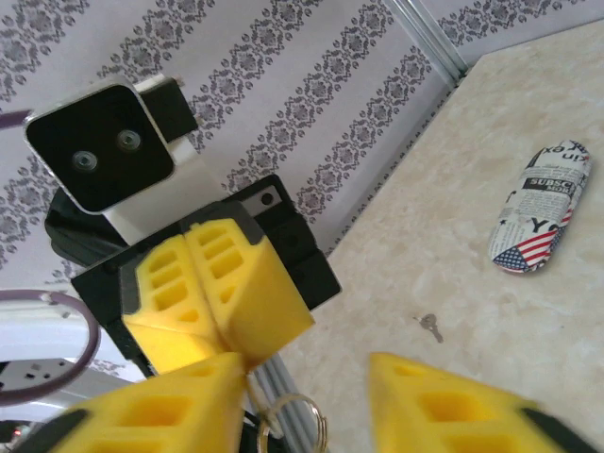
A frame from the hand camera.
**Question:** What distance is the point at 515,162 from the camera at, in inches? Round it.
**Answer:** 19 inches.

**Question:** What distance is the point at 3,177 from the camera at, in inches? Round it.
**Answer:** 23 inches.

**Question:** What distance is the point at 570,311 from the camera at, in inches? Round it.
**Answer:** 13 inches.

